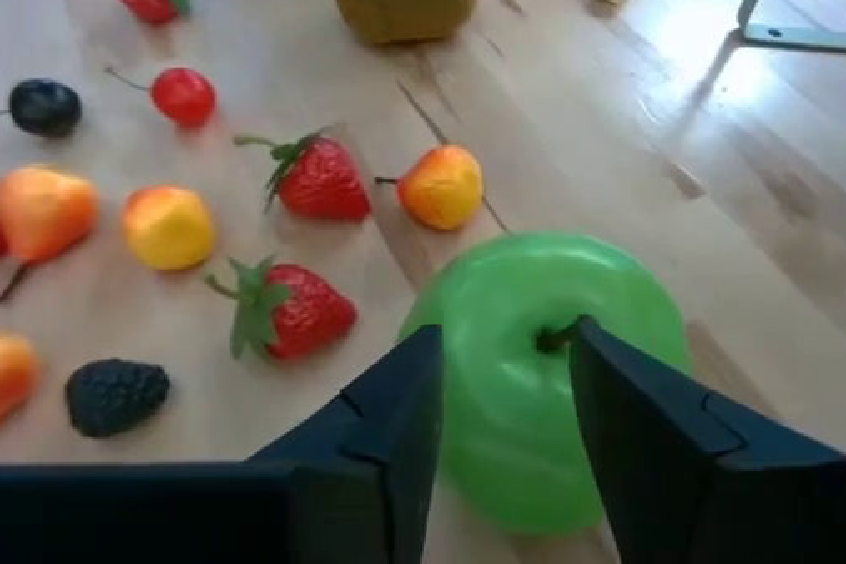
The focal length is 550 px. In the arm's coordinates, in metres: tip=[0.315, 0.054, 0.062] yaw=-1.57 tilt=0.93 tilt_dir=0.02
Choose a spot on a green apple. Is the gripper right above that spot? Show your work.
Green apple: pixel (538, 382)
Where the gripper would land: (517, 372)
Error right in the image ≈ 0.005 m
Error up in the image ≈ -0.003 m
Image right, in the arm's axes = (cos(yaw), sin(yaw)) = (cos(-1.57), sin(-1.57)) = (0.001, -1.000)
Image up, in the arm's axes = (-sin(yaw), cos(yaw)) = (1.000, 0.001)
Move = error right * image right + error up * image up = 0.005 * (0.001, -1.000) + (-0.003) * (1.000, 0.001) = (-0.003, -0.005) m
New position = tip + move = (0.315, 0.054) + (-0.003, -0.005) = (0.312, 0.049) m
Length of the move = sqrt((-0.003)^2 + (-0.005)^2) = 0.006 m
Lined up (within 0.02 m)? 0.006 < 0.02, so yes
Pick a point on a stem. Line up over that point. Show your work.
Stem: pixel (558, 339)
Where the gripper would land: (517, 372)
Error right in the image ≈ 0.010 m
Error up in the image ≈ 0.007 m
Image right, in the arm's axes = (cos(yaw), sin(yaw)) = (cos(-1.57), sin(-1.57)) = (0.001, -1.000)
Image up, in the arm's axes = (-sin(yaw), cos(yaw)) = (1.000, 0.001)
Move = error right * image right + error up * image up = 0.010 * (0.001, -1.000) + 0.007 * (1.000, 0.001) = (0.007, -0.010) m
New position = tip + move = (0.315, 0.054) + (0.007, -0.010) = (0.322, 0.044) m
Length of the move = sqrt(0.007^2 + (-0.010)^2) = 0.012 m
Lined up before moving (within 0.02 m)? 0.012 < 0.02, so yes
